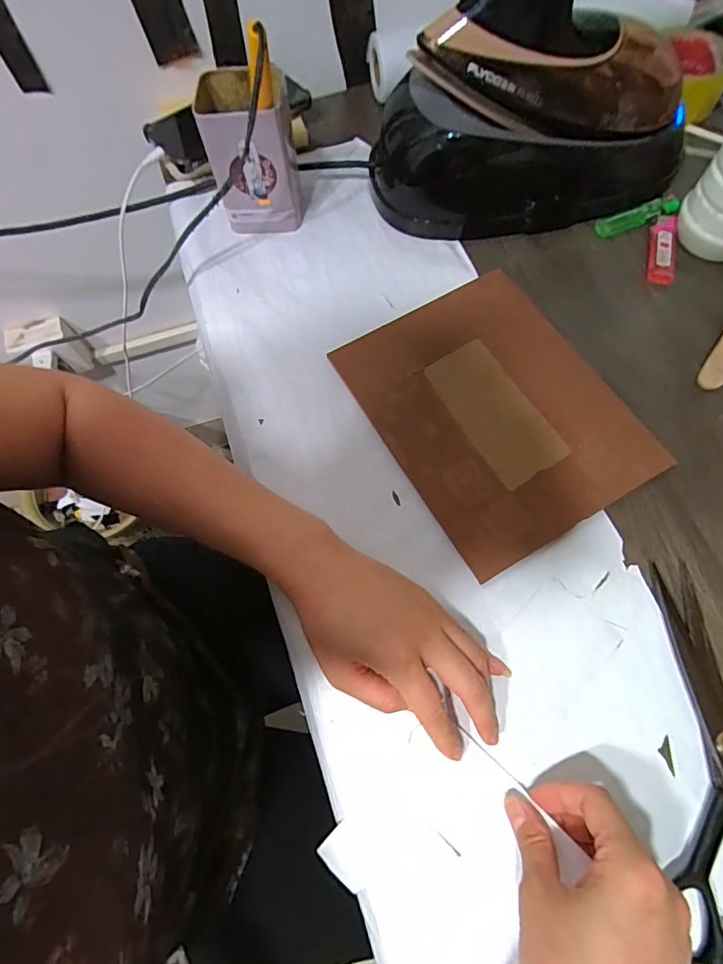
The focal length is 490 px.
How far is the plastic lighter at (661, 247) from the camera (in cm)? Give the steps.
Opposite edges: (663, 216), (659, 286)
True size ≈ 6.7 cm
Size in pixels = √((663 − 659)² + (286 − 216)²) = 70 px
Depth = focal length × true size ÷ size in pixels = 490 × 6.7 ÷ 70 = 46.9 cm
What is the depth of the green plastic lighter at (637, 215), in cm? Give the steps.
Opposite edges: (594, 232), (681, 201)
True size ≈ 8.9 cm
Size in pixels = √((681 − 594)² + (232 − 201)²) = 92 px
Depth = focal length × true size ÷ size in pixels = 490 × 8.9 ÷ 92 = 47.4 cm
